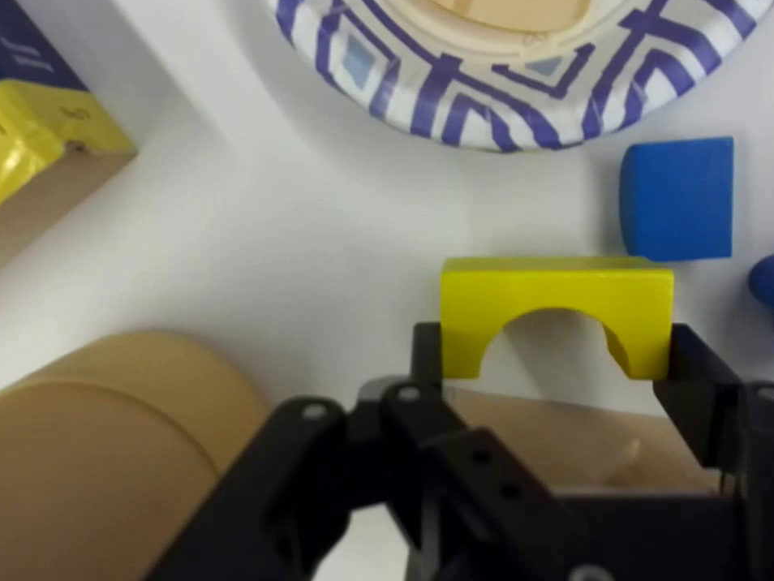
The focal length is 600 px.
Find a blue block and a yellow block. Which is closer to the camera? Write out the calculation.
Blue block: at (677, 174), depth ≈ 17.5 cm
Yellow block: at (496, 290), depth ≈ 15.2 cm
Depths: 15.2 < 17.5
Answer: yellow block
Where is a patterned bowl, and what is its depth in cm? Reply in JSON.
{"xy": [479, 87], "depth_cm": 16.5}
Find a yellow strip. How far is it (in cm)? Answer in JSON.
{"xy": [6, 135], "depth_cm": 15.5}
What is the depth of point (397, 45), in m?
0.168
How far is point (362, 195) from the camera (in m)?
0.200
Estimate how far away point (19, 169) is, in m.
0.157
